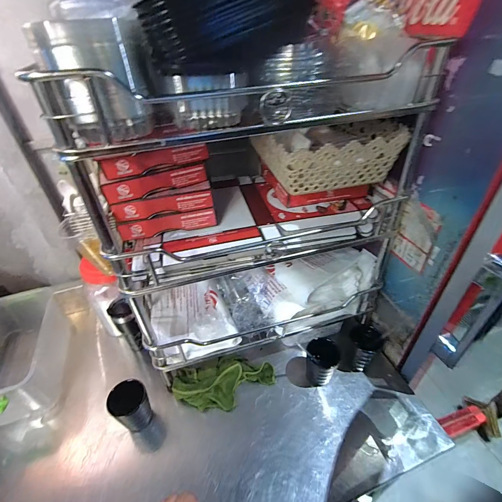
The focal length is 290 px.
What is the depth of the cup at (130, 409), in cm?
64.9
